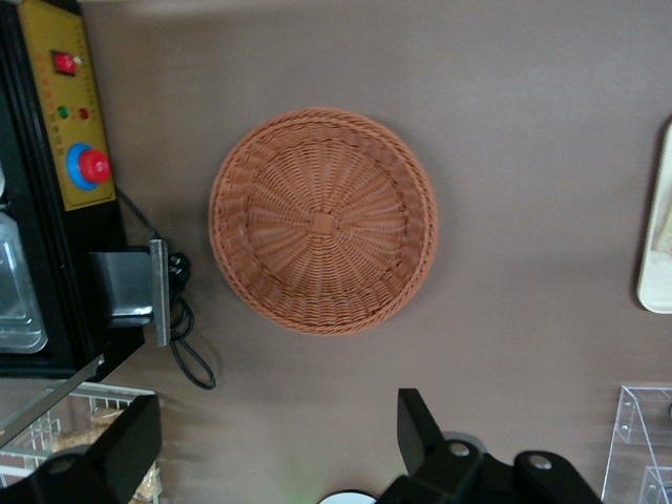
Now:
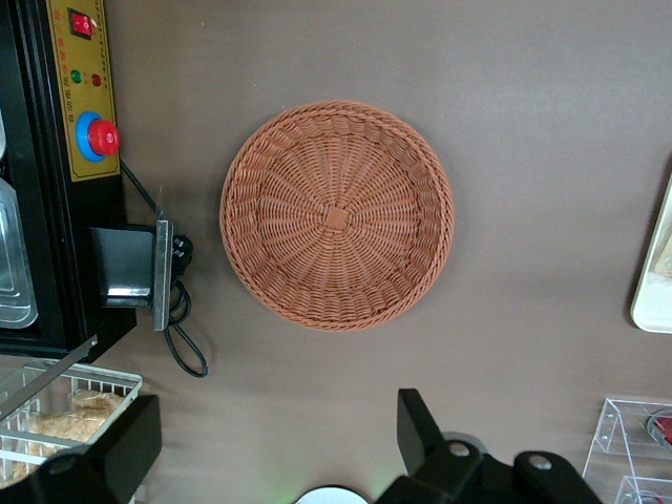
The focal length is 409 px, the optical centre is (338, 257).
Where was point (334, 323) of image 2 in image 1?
[330, 327]
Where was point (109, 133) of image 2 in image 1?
[99, 162]
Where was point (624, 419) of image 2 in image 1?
[643, 407]
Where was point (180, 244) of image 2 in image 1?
[177, 261]
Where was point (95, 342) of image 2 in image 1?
[101, 361]
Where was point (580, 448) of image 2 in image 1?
[600, 440]
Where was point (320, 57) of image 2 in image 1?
[292, 68]
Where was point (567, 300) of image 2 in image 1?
[568, 287]
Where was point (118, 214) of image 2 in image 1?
[116, 238]
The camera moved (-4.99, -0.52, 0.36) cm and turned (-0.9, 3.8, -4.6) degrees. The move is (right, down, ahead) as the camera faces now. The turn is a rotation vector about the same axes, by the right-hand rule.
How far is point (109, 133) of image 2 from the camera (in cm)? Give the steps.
In image 1: (99, 162)
Lens distortion: small
With the camera's turn undone = (99, 162) rotated by (0.9, -3.8, 4.6) degrees = (69, 130)
Parallax in x = 69 − 109 = -40 px
Pixels from centre = 69 − 338 = -269 px
Depth = (focal length × move right − pixels from centre × move ahead) ÷ parallax = (409 × (-4.99) − (-269) × 0.36) ÷ (-40) = (-2040.91 − (-96.84)) ÷ (-40) = -1944.07 ÷ (-40) = 48.6 cm
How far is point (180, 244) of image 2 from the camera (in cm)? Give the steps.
In image 1: (177, 261)
Lens distortion: small
With the camera's turn undone = (177, 261) rotated by (0.9, -3.8, 4.6) degrees = (145, 240)
Parallax in x = 145 − 180 = -35 px
Pixels from centre = 145 − 338 = -193 px
Depth = (focal length × move right − pixels from centre × move ahead) ÷ parallax = (409 × (-4.99) − (-193) × 0.36) ÷ (-35) = (-2040.91 − (-69.48)) ÷ (-35) = -1971.43 ÷ (-35) = 56.3 cm
